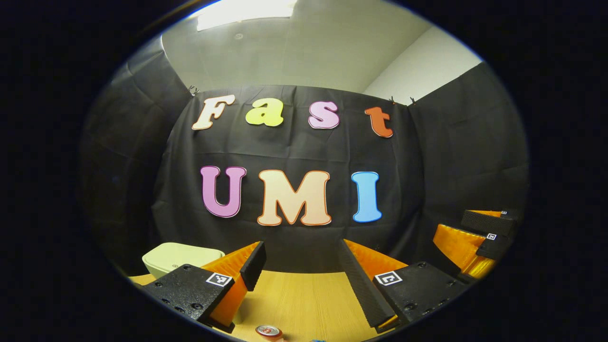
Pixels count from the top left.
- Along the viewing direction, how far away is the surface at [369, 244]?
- approx. 63.2 centimeters
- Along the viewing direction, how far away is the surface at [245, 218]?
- approx. 66.1 centimeters
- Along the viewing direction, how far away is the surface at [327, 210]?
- approx. 67.1 centimeters
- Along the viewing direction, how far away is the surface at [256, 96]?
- approx. 82.9 centimeters
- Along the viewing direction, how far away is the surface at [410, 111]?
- approx. 74.4 centimeters
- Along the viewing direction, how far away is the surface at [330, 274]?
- approx. 61.2 centimeters
